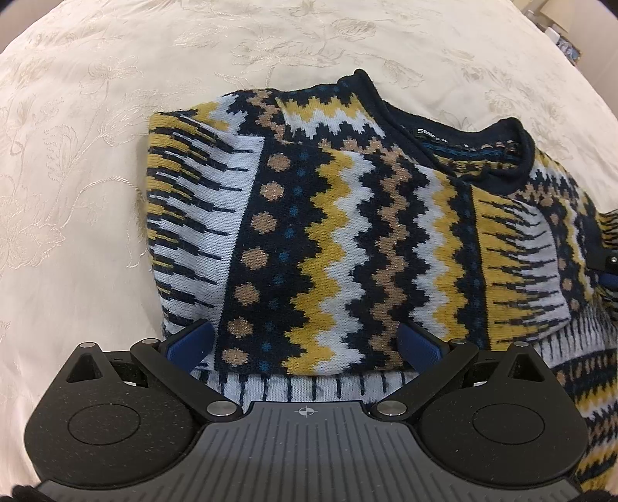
[request] If you stretched a string from point (x=212, y=121) straight to the cream embroidered bedspread at (x=97, y=116), how long would it be, in cm? Leave out the unit.
[reply] 9.7
[request] Which object has the greater depth, the cream embroidered bedspread at (x=97, y=116) or point (x=207, y=345)?
[reply] cream embroidered bedspread at (x=97, y=116)
[request] Is it point (x=272, y=46) or point (x=392, y=145) that's farther from the camera?
[reply] point (x=272, y=46)
[request] What's the range from the camera to point (x=212, y=121), in cm? Leave out the unit.
[reply] 15.0
[request] How far does point (x=528, y=277) lie from the point of view of this shot, in cm? Leave out the unit.
[reply] 14.9
[request] Judging from the image, how far is point (x=207, y=345) from point (x=392, y=145), in cm? Leave out the unit.
[reply] 15.7
